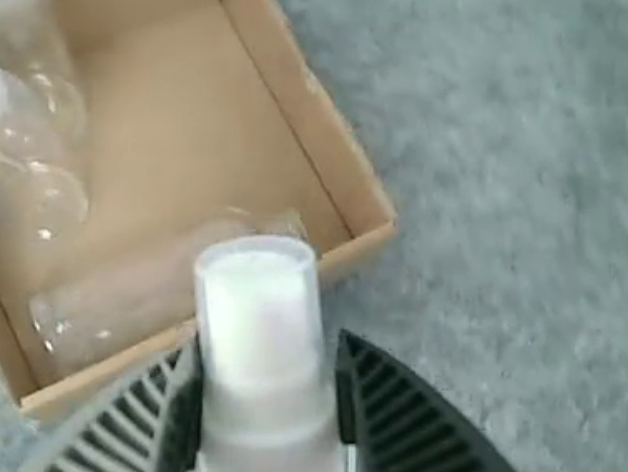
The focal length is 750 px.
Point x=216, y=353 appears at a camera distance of 12 centimeters.
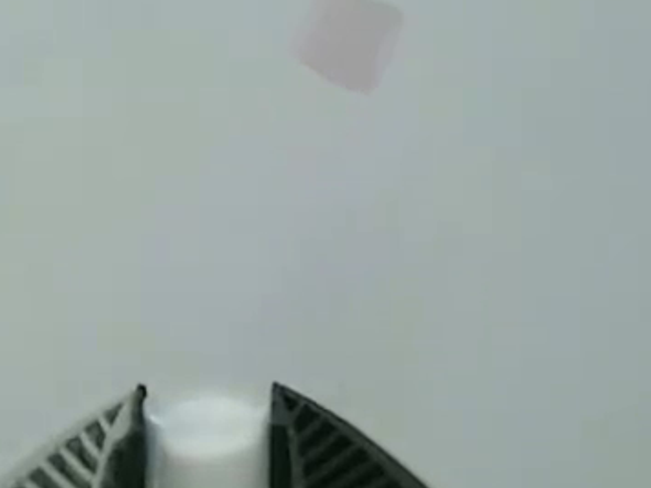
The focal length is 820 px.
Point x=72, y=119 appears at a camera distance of 47 centimeters.
